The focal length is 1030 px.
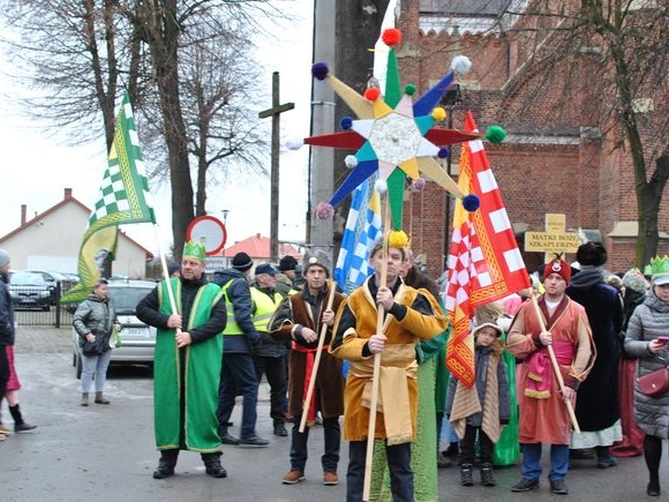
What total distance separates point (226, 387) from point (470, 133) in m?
4.83

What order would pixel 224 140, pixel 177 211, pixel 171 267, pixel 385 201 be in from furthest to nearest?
pixel 224 140, pixel 177 211, pixel 171 267, pixel 385 201

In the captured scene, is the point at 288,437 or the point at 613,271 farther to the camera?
the point at 613,271

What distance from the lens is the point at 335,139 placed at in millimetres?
7012

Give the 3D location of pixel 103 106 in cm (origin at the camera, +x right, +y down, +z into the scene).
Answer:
(-545, -340, 2412)

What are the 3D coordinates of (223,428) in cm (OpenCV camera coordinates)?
(-116, 185, 1069)

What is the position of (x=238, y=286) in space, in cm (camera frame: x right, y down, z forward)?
(-98, 37, 1047)

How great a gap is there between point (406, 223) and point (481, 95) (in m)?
6.57

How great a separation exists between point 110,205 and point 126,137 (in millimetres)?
698

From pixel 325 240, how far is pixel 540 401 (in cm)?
359

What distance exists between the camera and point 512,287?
8.54 metres

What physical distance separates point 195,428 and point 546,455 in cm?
388

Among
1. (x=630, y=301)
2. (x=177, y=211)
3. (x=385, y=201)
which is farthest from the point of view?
(x=177, y=211)

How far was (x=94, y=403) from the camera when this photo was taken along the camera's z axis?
1342 cm

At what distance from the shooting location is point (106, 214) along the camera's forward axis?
355 inches

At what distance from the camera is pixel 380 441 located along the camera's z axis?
6595mm

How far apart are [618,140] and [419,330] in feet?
45.0

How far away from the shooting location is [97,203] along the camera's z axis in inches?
362

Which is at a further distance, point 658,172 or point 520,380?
point 658,172

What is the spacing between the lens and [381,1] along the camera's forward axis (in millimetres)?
12440

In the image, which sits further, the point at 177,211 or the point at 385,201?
the point at 177,211

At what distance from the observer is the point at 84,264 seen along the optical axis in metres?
9.01

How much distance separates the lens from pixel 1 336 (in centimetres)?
1011
